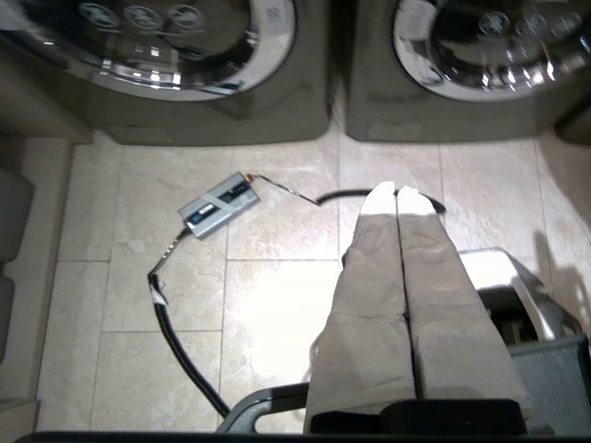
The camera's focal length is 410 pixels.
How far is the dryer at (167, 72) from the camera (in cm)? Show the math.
True size ≈ 62.6 cm
Endpoints: (26, 72), (327, 72)
Apparent size = 327 - 26 = 301 px
Depth = focal length · true size / apparent size = 410 · 62.6 / 301 = 85.3 cm
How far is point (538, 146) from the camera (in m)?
1.322
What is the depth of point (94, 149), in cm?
118.1
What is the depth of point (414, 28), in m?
0.789
